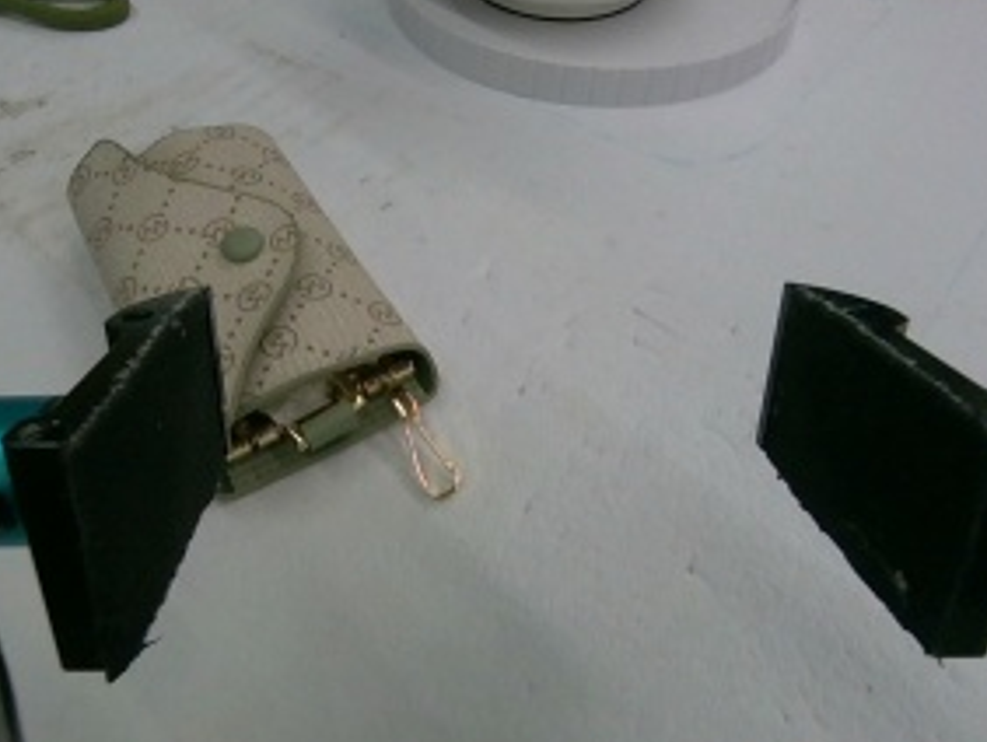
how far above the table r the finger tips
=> The drop is 63 mm.
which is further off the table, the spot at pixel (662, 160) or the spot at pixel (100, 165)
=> It's the spot at pixel (100, 165).
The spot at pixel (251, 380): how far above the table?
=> Its height is 24 mm.
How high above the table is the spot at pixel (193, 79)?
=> Its height is 0 mm.
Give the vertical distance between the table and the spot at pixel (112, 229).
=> It's 26 mm up.
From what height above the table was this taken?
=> The camera is at 156 mm.
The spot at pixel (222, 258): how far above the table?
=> It's 30 mm up.
